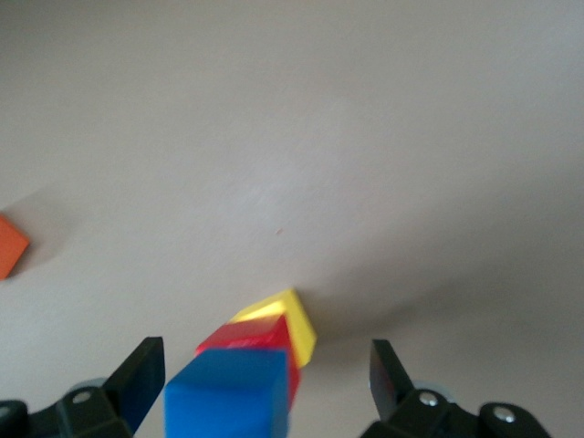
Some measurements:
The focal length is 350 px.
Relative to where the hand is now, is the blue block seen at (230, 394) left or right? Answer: left
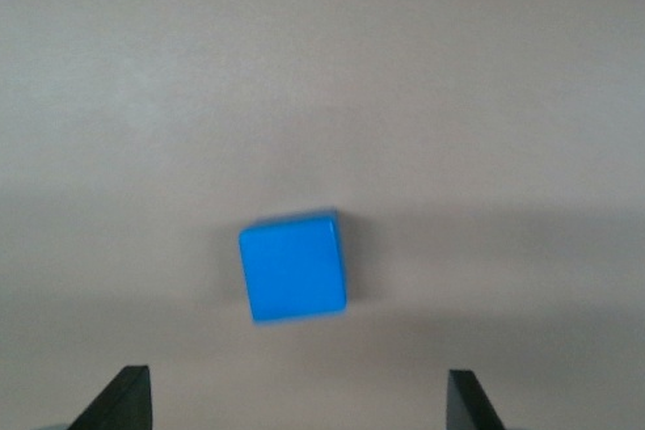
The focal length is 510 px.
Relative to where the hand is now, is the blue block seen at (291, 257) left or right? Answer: left
